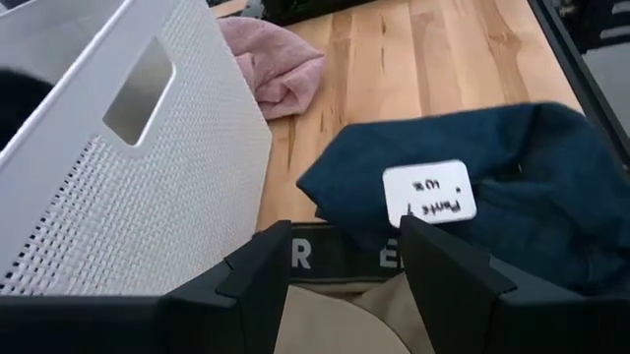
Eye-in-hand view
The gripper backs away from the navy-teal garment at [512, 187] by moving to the left.
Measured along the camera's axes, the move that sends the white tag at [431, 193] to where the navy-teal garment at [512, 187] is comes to 1.6 inches to the right, 0.2 inches up and 0.5 inches back.
